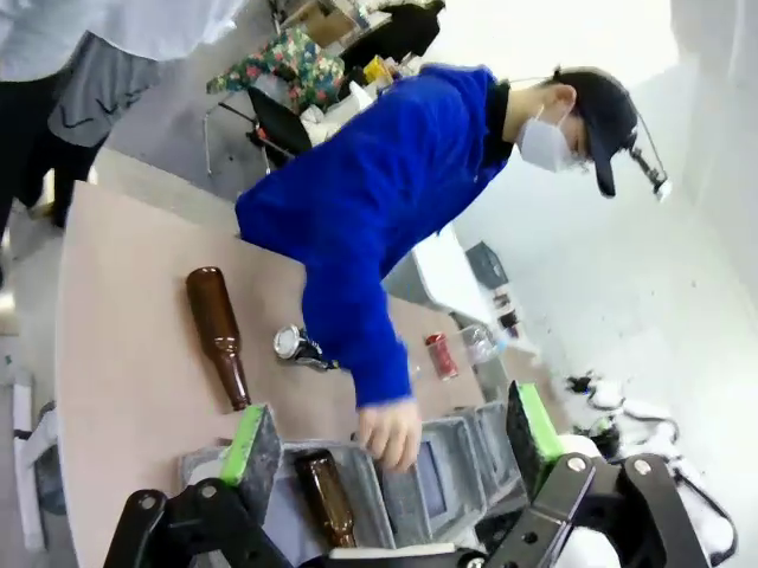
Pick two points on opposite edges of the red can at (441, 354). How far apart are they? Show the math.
Physical span ≈ 12.6 cm
Edges: (433, 334), (450, 378)
Apparent span = √((450 − 433)² + (378 − 334)²) = 47 px
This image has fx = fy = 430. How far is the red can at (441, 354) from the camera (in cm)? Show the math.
Depth = focal length × physical span ÷ apparent span = 430 × 12.6 ÷ 47 = 115.3 cm
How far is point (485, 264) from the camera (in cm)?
236.9
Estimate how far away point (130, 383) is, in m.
0.425
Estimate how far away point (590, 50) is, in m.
2.383
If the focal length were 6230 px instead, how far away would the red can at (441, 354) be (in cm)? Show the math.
Depth = focal length × physical span ÷ apparent span = 6230 × 12.6 ÷ 47 = 1670.2 cm
